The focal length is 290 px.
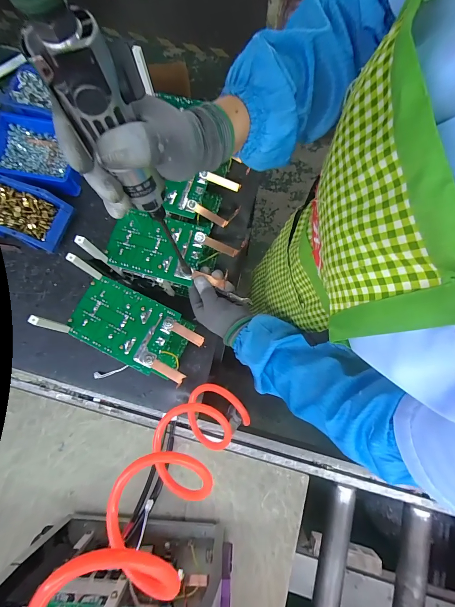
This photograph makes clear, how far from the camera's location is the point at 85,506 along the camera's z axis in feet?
1.795

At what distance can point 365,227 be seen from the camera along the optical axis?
19.0cm

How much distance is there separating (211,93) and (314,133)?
5.678 ft

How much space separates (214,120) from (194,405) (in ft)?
0.904

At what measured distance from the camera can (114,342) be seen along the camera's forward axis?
479 mm

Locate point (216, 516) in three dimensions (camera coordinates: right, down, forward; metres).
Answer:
(-0.020, 0.396, 0.543)

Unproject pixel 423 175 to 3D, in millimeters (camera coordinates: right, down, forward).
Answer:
(100, -66, 150)

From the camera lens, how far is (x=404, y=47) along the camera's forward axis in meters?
0.152

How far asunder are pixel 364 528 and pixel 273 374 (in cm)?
126.2

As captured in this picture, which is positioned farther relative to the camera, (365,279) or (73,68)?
(365,279)

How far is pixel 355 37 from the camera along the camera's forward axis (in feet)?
0.824

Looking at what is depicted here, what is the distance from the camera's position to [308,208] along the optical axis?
440mm

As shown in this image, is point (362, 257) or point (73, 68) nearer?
point (73, 68)

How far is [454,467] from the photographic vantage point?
20.0cm

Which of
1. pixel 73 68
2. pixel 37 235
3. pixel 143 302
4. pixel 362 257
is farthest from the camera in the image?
pixel 37 235

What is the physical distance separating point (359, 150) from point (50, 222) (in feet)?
2.090

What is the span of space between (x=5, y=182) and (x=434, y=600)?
135.3 centimetres

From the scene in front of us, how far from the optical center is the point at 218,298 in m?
0.472

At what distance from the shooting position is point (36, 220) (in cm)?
61.5

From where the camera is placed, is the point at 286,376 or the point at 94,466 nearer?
the point at 286,376

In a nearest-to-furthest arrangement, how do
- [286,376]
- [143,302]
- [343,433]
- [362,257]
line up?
[362,257], [343,433], [286,376], [143,302]

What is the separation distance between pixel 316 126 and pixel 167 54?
1.850 metres

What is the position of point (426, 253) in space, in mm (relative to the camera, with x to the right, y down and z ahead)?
(109, -27, 160)
